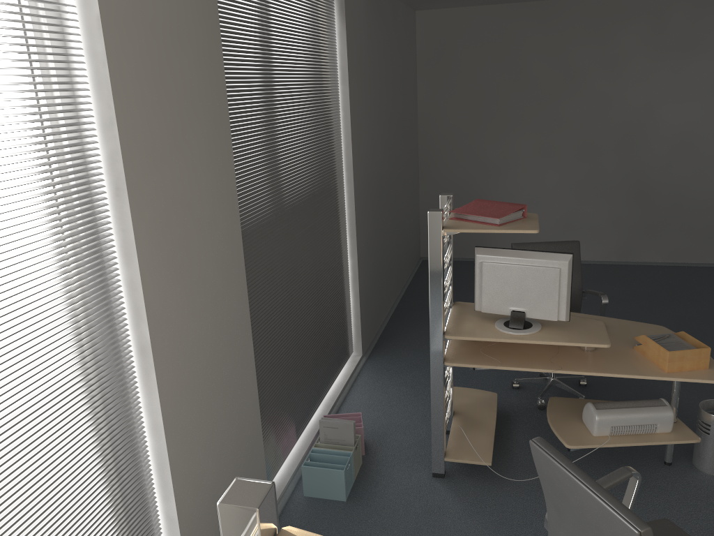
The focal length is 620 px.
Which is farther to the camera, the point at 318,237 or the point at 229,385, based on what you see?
the point at 318,237

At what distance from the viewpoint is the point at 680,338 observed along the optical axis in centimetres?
334

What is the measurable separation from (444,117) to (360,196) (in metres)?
2.95

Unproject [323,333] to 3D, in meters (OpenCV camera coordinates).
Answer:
(-0.23, 0.46, 4.34)

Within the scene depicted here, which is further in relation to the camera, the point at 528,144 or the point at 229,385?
the point at 528,144

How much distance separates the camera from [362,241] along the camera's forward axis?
198 inches

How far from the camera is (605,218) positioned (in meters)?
7.29

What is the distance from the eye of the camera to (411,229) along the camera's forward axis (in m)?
7.24

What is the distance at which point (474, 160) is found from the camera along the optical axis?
748cm

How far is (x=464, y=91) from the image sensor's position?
728cm

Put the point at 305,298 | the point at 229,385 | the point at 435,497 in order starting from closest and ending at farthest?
the point at 229,385 → the point at 435,497 → the point at 305,298

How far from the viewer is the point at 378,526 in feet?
10.5

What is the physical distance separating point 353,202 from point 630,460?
2579mm

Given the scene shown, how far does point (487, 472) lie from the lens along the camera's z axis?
3605 millimetres

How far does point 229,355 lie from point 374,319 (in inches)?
112

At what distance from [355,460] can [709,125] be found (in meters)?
5.64

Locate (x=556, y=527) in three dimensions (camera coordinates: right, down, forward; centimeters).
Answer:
(69, 89, 213)

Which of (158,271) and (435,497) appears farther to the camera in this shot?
(435,497)

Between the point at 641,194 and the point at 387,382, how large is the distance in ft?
13.9

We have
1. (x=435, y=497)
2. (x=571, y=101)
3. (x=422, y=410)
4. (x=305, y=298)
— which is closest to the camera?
(x=435, y=497)

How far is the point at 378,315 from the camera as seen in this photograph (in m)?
5.70

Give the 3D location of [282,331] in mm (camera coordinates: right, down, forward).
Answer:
(-429, 368, 3569)

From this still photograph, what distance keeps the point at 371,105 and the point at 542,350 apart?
270 centimetres
